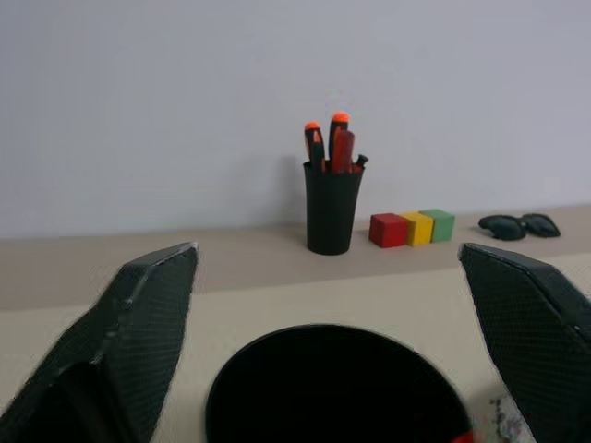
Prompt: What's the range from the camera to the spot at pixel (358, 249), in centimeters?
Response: 53.0 centimeters

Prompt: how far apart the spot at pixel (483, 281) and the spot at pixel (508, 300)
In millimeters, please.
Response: 11 millimeters

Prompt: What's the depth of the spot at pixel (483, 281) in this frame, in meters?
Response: 0.090 meters

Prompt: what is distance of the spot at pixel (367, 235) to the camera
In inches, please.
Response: 22.9 inches

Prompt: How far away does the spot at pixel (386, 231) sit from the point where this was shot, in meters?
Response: 0.532 meters

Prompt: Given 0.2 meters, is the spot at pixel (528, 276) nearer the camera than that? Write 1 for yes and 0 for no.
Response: 1

